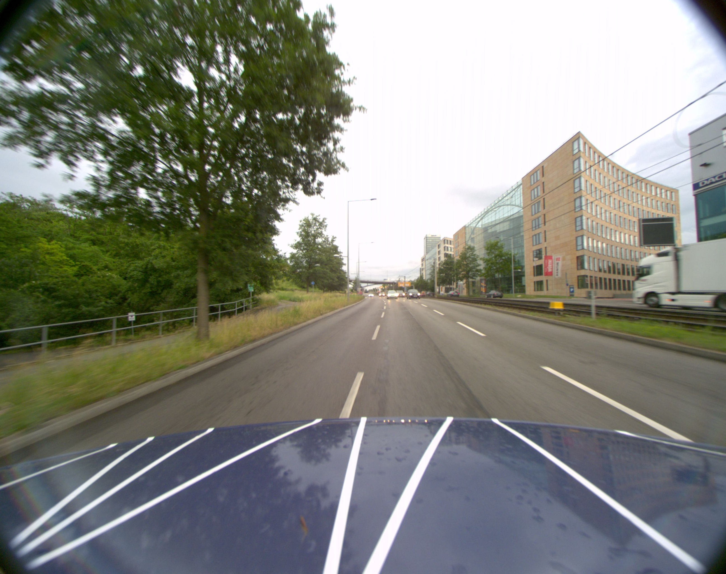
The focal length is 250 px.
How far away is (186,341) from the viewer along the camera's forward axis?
728cm

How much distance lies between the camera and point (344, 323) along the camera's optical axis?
1257 cm

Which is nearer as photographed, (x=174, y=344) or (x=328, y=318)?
(x=174, y=344)

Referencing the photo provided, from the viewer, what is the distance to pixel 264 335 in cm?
871

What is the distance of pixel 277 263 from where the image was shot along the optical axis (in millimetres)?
21644

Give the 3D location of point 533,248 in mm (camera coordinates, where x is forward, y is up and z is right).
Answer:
(57350, 9235, 38105)

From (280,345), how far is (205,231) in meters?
3.89

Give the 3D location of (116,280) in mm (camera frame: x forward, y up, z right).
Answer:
(22714, 855, -22075)

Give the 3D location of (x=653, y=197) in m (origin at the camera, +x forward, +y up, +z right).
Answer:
(63.62, 23.08, 72.26)

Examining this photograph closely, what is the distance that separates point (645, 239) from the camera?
22.0 metres

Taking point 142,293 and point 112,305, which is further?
point 142,293

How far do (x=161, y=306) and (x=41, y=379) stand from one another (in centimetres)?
2277

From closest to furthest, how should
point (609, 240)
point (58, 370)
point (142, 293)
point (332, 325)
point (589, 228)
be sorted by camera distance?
1. point (58, 370)
2. point (332, 325)
3. point (142, 293)
4. point (589, 228)
5. point (609, 240)

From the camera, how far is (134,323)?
71.4 feet

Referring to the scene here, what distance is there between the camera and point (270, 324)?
34.4 ft

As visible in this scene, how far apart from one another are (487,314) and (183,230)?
14.1 m

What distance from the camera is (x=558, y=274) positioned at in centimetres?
4556

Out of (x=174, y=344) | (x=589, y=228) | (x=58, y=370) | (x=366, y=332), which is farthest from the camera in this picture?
(x=589, y=228)

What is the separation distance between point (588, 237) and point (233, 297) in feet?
184

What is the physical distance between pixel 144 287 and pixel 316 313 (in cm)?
1650

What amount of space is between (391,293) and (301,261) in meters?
16.2

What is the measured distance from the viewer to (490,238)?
2091 inches
